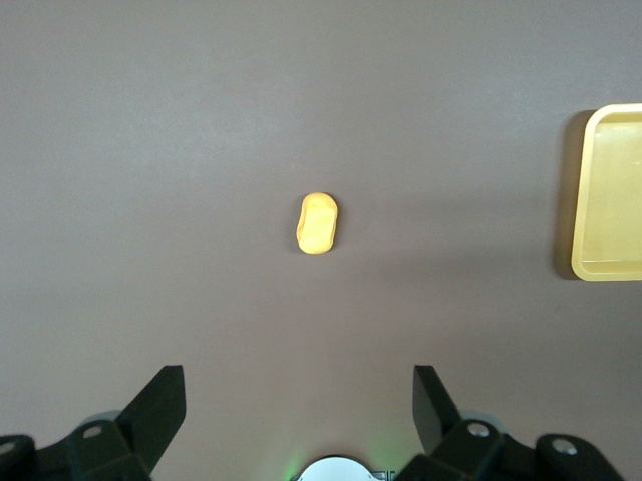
What is the depth value of the point at (69, 235)?
a: 25.7 in
b: 56.0 in
Answer:
a
From where this photo was taken, how far away is the point at (609, 320)?
a: 46.2 in
b: 25.3 in
c: 154.9 in
d: 84.6 in
Answer:
b
distance from camera to the point at (93, 358)?
a: 27.5 in
b: 16.3 in
Answer:
a
Which is further off, the point at (404, 21) or the point at (347, 379)?
a: the point at (404, 21)
b: the point at (347, 379)
Answer:
b
The point at (69, 235) to the point at (321, 385), how far?
a: 19.8 in
b: 31.6 in
Answer:
a
i need the depth for the point at (136, 442)
a: 4.5 in
b: 2.6 in
Answer:
a
Depth estimate for the point at (321, 385), please.
a: 14.0 in
b: 27.2 in
Answer:
b
Kindly provide the distance between the point at (136, 442) and the point at (347, 379).
a: 23.8 in
b: 10.9 in
Answer:
a
